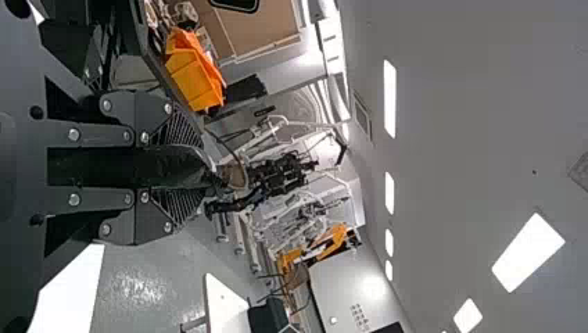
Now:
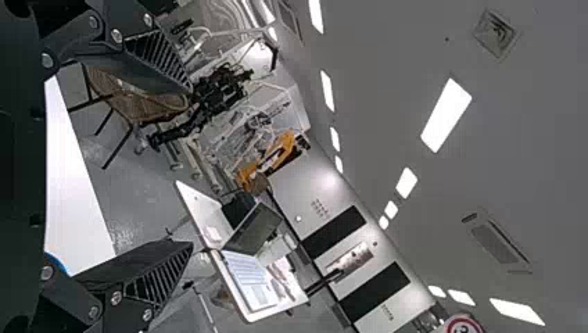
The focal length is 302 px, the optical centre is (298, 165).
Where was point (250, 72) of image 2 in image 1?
[315, 163]
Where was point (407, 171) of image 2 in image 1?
[469, 303]
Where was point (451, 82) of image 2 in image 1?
[537, 218]
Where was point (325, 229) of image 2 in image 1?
out of view
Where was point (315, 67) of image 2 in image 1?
[381, 167]
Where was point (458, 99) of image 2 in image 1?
[545, 237]
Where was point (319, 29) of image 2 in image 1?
[391, 134]
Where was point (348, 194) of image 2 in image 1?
[394, 308]
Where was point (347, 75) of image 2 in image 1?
[413, 182]
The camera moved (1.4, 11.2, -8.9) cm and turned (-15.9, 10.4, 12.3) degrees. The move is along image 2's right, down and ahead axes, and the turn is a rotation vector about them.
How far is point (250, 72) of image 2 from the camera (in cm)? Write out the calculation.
In image 1: (315, 163)
Lens distortion: small
With the camera's turn undone = (315, 163) rotated by (15.9, -10.4, -12.3) degrees = (249, 79)
Disparity in y = 79 - 72 = 7 px, too small to triangulate
Estimated depth ≈ 338.7 cm
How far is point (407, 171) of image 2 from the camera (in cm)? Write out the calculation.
In image 1: (469, 303)
Lens distortion: small
With the camera's turn undone = (469, 303) rotated by (15.9, -10.4, -12.3) degrees = (408, 177)
Disparity in y = 177 - 171 = 6 px, too small to triangulate
Estimated depth ≈ 491.5 cm
